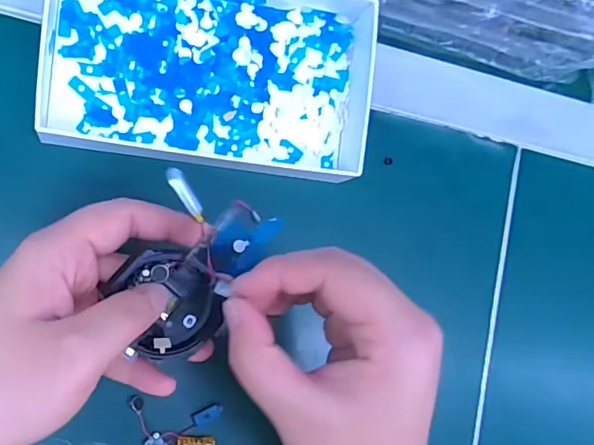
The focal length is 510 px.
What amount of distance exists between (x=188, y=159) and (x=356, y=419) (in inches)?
6.58

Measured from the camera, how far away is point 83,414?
9.64 inches

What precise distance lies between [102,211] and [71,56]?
0.117m

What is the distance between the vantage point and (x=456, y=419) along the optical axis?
343mm

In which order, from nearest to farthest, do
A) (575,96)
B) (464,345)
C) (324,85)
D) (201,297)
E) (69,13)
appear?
(201,297) < (69,13) < (324,85) < (464,345) < (575,96)

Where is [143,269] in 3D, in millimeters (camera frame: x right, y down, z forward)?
(-66, 20, 207)

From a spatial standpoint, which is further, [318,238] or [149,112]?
[318,238]

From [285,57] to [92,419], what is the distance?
0.229m

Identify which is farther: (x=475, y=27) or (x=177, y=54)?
(x=475, y=27)

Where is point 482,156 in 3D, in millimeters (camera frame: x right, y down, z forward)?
(110, -39, 357)

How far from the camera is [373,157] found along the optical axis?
0.332 meters

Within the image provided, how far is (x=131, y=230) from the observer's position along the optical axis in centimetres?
20.6

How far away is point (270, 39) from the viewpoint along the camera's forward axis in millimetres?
304

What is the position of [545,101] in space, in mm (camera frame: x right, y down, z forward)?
(155, -76, 386)

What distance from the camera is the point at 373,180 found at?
0.332 m

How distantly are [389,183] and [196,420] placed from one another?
0.184 meters

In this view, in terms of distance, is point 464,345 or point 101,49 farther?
point 464,345

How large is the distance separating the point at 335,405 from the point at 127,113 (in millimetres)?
185

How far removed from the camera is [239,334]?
7.81 inches

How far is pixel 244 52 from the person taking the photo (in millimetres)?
297

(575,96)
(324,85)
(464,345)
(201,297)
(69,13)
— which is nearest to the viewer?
(201,297)

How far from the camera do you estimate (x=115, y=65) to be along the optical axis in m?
0.271

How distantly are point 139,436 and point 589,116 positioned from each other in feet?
1.164
